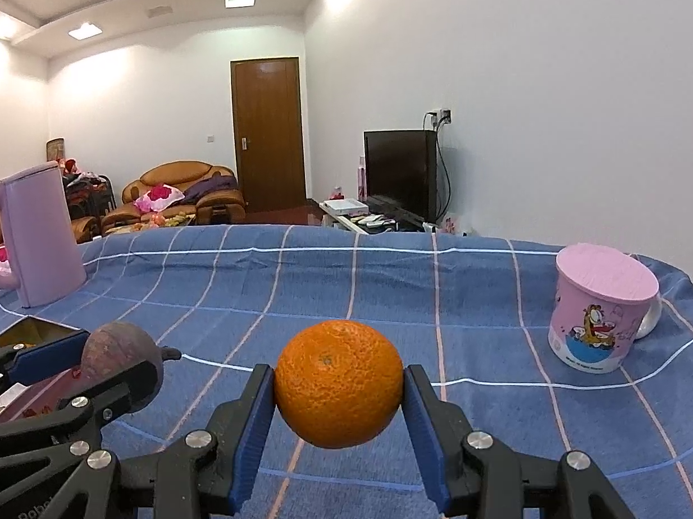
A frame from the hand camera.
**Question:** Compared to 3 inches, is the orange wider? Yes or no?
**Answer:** no

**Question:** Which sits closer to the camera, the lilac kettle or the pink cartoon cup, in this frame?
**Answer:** the pink cartoon cup

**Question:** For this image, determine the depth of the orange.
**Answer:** roughly 4.1 inches

